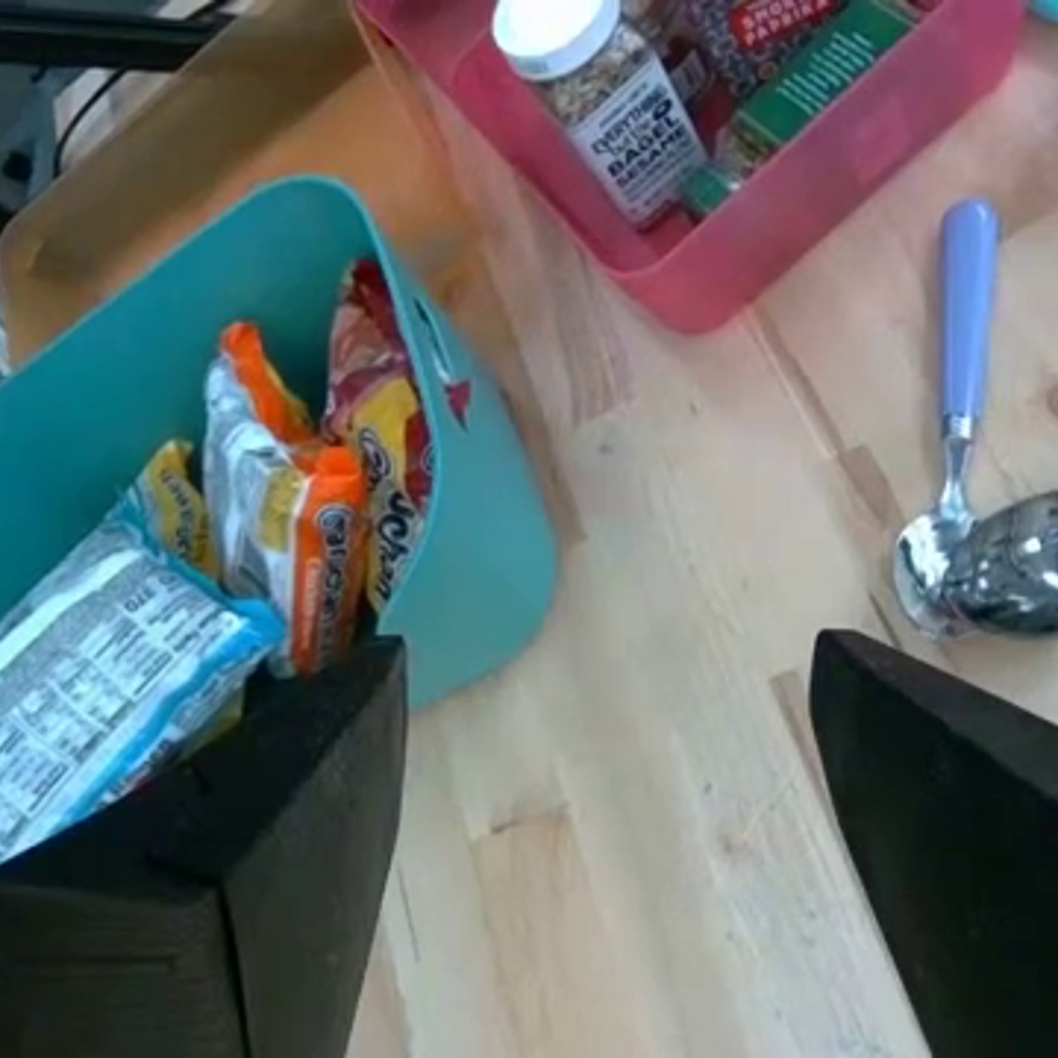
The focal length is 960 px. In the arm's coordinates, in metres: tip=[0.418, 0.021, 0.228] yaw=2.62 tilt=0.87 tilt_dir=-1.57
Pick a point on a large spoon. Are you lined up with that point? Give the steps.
Large spoon: pixel (971, 224)
Going straight down, the gripper lands at: (958, 817)
Error right in the image ≈ 0.035 m
Error up in the image ≈ 0.202 m
Image right, in the arm's axes = (cos(yaw), sin(yaw)) = (cos(2.62), sin(2.62)) = (-0.867, 0.498)
Image up, in the arm's axes = (-sin(yaw), cos(yaw)) = (-0.498, -0.867)
Move = error right × image right + error up × image up = 0.035 × (-0.867, 0.498) + 0.202 × (-0.498, -0.867) = (-0.131, -0.158) m
New position = tip + move = (0.418, 0.021) + (-0.131, -0.158) = (0.287, -0.137) m
Length of the move = √((-0.131)² + (-0.158)²) = 0.205 m
Lined up (within 0.02 m)? 0.205 ≥ 0.02, so no
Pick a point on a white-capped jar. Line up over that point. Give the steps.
White-capped jar: pixel (580, 54)
Going straight down, the gripper lands at: (958, 817)
Error right in the image ≈ -0.068 m
Error up in the image ≈ 0.243 m
Image right, in the arm's axes = (cos(yaw), sin(yaw)) = (cos(2.62), sin(2.62)) = (-0.867, 0.498)
Image up, in the arm's axes = (-sin(yaw), cos(yaw)) = (-0.498, -0.867)
Move = error right × image right + error up × image up = -0.068 × (-0.867, 0.498) + 0.243 × (-0.498, -0.867) = (-0.062, -0.245) m
New position = tip + move = (0.418, 0.021) + (-0.062, -0.245) = (0.356, -0.224) m
Length of the move = √((-0.062)² + (-0.245)²) = 0.253 m
Lined up before moving (within 0.02 m)? 0.253 ≥ 0.02, so no
